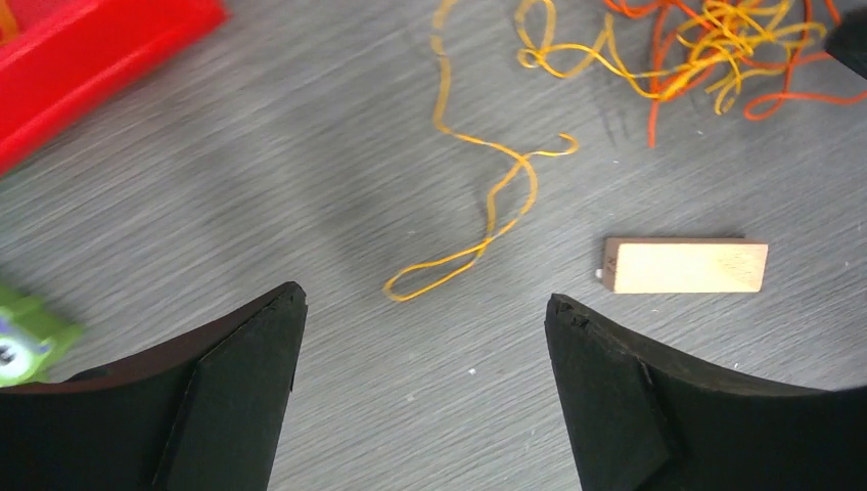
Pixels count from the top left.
Is the gripper to the left or right of the small wooden block at (651, 265) in the image? left
right or left: where does the small wooden block at (651, 265) have to go to get to the small toy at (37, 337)? left
